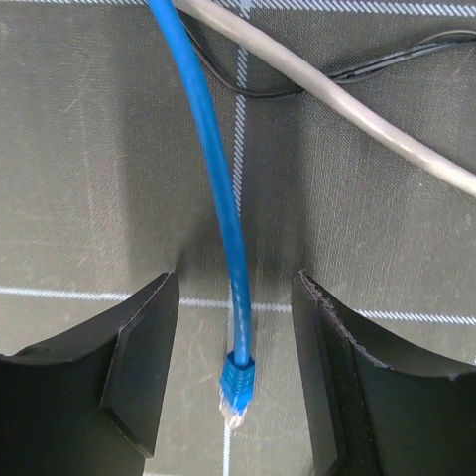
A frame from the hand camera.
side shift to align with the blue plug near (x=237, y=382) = Right: 2 millimetres
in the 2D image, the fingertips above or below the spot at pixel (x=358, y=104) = Below
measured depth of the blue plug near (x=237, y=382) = 152 millimetres
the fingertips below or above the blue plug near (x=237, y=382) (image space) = Above
